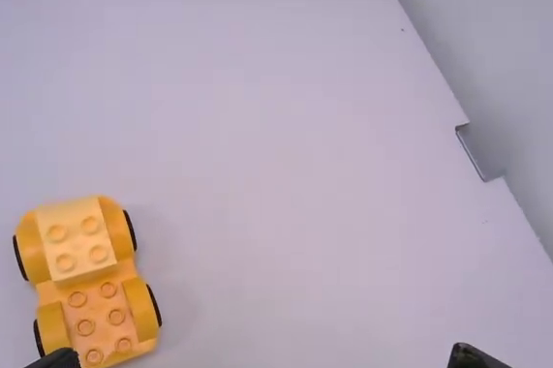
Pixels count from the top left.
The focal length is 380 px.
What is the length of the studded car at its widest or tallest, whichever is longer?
9.0 cm
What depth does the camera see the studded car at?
20.4 cm
